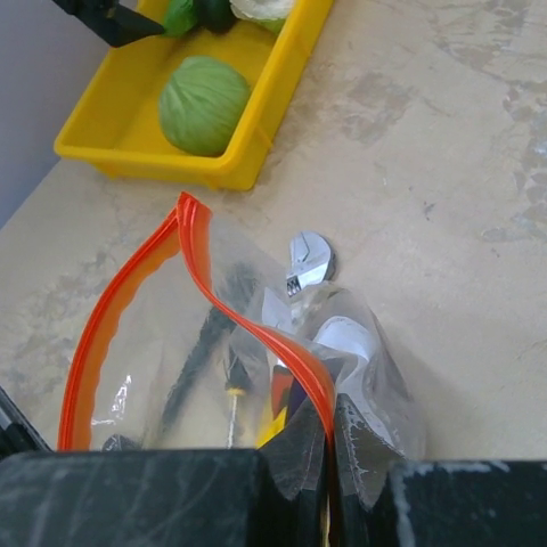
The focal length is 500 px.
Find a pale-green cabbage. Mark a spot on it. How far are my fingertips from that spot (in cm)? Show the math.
Where the fingertips would meet: pixel (328, 401), depth ≈ 14.6 cm
Pale-green cabbage: pixel (205, 94), depth ≈ 46.9 cm
Ahead = object depth - fingertip depth = 46.9 - 14.6 = 32.3 cm
Right of the fingertips ≈ -12.2 cm
Down from the fingertips ≈ -21.3 cm
Distance = √(ahead² + right² + down²) = √(32.3² + (-12.2)² + (-21.3)²) = 40.6 cm
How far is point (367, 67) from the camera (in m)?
0.526
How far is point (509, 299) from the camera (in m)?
0.377
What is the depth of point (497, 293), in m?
0.382
